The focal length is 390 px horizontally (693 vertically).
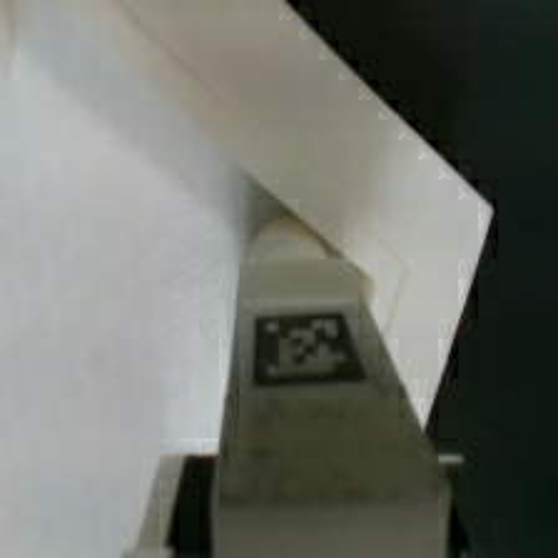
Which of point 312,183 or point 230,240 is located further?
point 230,240

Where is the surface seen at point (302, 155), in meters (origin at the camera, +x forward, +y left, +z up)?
(0.110, -0.005, 0.019)

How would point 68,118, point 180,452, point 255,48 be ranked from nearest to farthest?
point 255,48, point 68,118, point 180,452

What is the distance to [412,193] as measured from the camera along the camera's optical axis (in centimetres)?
11.5

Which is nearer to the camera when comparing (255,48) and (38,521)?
(255,48)

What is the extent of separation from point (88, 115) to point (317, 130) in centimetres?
7.5

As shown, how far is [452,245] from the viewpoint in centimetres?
11.8

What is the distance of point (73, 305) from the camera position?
5.34 inches

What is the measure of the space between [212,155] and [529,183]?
0.116m

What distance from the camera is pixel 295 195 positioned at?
0.111m

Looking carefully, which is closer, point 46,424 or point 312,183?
point 312,183

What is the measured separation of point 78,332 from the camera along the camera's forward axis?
0.450 ft

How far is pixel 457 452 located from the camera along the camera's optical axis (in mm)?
161

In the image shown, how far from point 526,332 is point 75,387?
0.170 metres

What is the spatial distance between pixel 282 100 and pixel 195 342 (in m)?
0.062

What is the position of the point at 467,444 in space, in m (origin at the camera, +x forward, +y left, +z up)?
(0.161, -0.075, -0.039)

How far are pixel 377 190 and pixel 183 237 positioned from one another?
2.60 inches

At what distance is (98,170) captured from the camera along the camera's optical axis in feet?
0.427

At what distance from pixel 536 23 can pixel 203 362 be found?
13.6 cm

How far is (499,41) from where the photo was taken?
138 mm

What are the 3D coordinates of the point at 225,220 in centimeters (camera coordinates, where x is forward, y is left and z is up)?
(13.6, 2.0, 1.1)

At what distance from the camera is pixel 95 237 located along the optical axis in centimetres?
13.3

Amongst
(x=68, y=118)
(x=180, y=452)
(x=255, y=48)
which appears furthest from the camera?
(x=180, y=452)
